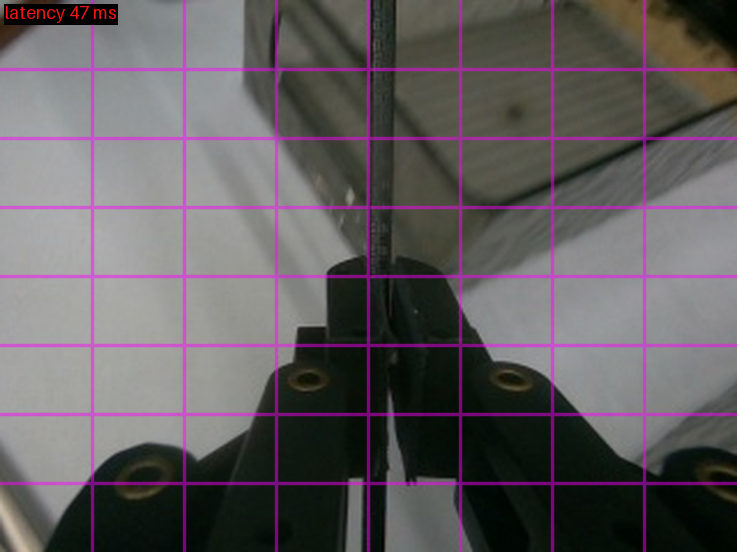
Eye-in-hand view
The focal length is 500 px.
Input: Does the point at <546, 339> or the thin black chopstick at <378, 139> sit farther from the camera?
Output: the point at <546, 339>
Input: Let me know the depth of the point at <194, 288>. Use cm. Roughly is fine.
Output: It's roughly 19 cm from the lens.
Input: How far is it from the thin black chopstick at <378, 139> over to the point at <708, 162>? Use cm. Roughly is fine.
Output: That's roughly 24 cm.
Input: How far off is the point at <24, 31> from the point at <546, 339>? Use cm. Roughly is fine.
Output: ~28 cm
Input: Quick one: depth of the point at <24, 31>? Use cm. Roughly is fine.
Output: Somewhere near 23 cm.
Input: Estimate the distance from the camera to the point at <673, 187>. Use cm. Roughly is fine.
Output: The point at <673, 187> sits about 27 cm away.
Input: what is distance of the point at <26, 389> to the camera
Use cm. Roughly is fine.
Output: I'd say 15 cm.
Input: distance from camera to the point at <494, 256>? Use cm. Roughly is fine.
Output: About 19 cm from the camera.
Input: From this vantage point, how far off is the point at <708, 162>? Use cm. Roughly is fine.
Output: Looks like 27 cm.
